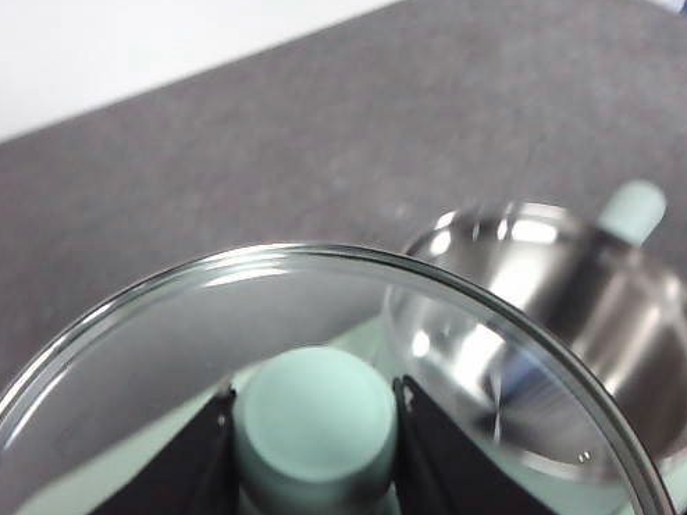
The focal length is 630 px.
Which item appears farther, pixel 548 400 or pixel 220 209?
pixel 220 209

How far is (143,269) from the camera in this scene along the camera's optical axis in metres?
0.479

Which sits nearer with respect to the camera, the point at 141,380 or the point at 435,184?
the point at 141,380

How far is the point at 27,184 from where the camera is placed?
20.96 inches

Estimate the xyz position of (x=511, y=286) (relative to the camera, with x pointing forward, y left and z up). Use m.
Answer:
(0.382, -0.100, -0.017)

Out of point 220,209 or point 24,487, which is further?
point 220,209

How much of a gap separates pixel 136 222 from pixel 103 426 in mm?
374

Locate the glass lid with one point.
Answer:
(139, 376)

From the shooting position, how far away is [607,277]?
0.360m

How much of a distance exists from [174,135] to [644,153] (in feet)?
1.474

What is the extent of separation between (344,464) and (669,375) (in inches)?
11.11

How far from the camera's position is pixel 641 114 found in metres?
0.664

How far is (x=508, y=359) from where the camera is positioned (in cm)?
17.9

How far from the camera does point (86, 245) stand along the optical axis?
0.492 metres

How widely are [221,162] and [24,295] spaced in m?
0.202

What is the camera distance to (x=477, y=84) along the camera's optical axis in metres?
0.680

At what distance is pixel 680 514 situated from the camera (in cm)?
34.1

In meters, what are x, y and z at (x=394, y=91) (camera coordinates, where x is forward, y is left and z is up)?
(0.659, -0.053, 0.173)
